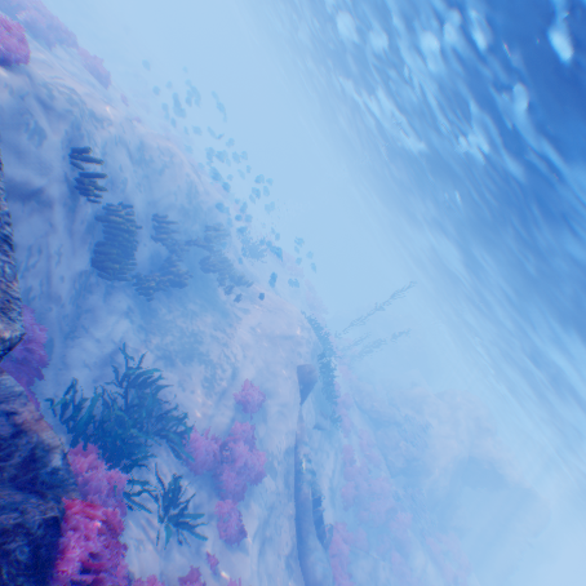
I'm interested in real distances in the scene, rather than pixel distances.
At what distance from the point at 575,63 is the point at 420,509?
76.1 ft

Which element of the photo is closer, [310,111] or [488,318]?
[488,318]

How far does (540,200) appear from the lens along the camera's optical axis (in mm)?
14111

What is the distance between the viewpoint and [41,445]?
216 inches

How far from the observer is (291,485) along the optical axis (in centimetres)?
1475

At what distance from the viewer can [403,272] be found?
61.5m

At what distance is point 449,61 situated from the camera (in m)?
14.5

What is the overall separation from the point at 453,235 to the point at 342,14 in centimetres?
1323

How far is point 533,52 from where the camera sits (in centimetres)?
1059

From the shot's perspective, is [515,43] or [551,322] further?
[551,322]

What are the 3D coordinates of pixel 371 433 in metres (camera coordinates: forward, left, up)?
(26.92, -5.15, -9.39)

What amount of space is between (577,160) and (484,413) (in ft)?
100

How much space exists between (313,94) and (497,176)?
32882mm

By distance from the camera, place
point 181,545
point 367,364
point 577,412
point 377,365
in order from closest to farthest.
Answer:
point 181,545, point 577,412, point 367,364, point 377,365

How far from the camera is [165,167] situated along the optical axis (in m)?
15.4

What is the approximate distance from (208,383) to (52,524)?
30.0ft

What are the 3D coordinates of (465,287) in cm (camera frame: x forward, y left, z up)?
(3071, -1251, 28)

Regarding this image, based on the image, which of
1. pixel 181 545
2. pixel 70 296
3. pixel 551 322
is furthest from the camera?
pixel 551 322

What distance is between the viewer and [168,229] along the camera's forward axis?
15.3 metres

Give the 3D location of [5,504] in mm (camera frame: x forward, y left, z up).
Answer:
(4340, 3228, -2374)

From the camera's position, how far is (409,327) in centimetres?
5206

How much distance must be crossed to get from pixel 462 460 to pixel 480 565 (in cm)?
1320

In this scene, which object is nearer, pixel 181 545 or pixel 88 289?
pixel 181 545
